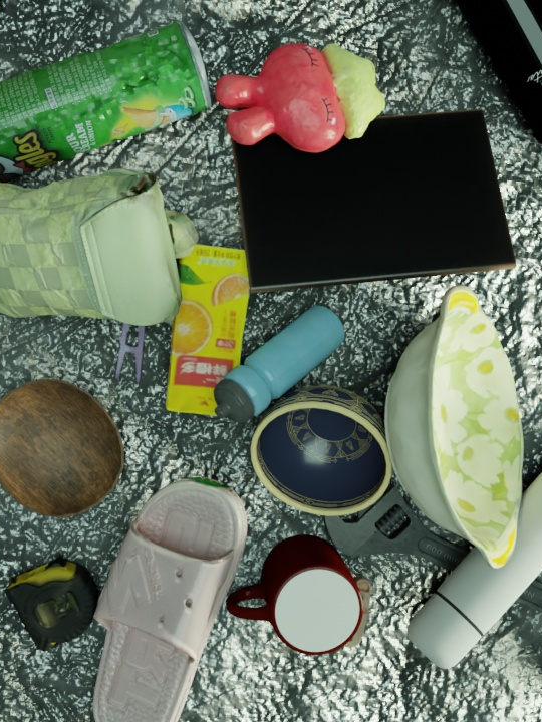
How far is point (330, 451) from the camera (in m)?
0.714
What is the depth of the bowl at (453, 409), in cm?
72.3
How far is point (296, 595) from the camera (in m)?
0.712
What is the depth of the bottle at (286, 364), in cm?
72.3
